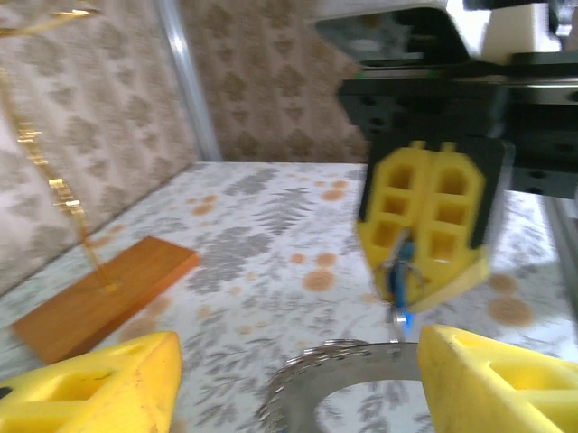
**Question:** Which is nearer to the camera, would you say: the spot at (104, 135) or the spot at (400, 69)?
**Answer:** Closer: the spot at (400, 69)

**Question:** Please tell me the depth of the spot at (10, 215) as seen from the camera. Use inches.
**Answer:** The depth is 20.9 inches.

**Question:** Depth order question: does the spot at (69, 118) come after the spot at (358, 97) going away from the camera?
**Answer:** yes

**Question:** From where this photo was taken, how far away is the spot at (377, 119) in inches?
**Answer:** I'd estimate 6.5 inches.

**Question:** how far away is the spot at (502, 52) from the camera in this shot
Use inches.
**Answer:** That's 5.3 inches.

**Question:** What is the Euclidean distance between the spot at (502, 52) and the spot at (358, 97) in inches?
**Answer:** 2.2 inches

